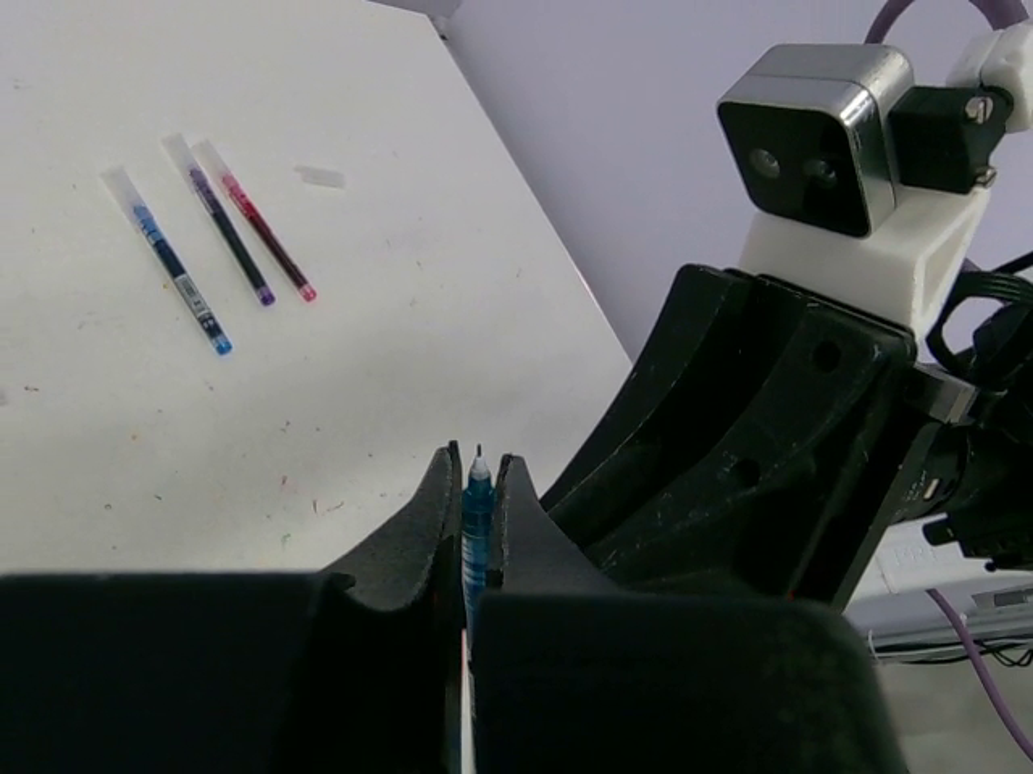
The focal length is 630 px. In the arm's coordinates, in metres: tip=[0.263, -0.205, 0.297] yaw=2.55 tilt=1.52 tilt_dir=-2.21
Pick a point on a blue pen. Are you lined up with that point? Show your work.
Blue pen: at (117, 178)
Spot straight below the gripper: (126, 661)
Gap right in the picture ≈ -0.110 m
Gap up in the picture ≈ 0.287 m
Picture right, in the arm's axes = (cos(yaw), sin(yaw)) = (cos(2.55), sin(2.55)) = (-0.830, 0.558)
Picture up, in the arm's axes = (-sin(yaw), cos(yaw)) = (-0.558, -0.830)
Move = gap right · picture right + gap up · picture up = -0.110 · (-0.830, 0.558) + 0.287 · (-0.558, -0.830) = (-0.069, -0.300) m
New position = tip + move = (0.263, -0.205) + (-0.069, -0.300) = (0.194, -0.505) m
Distance to move = √((-0.069)² + (-0.300)²) = 0.308 m
Lined up (within 0.02 m)? 0.308 ≥ 0.02, so no
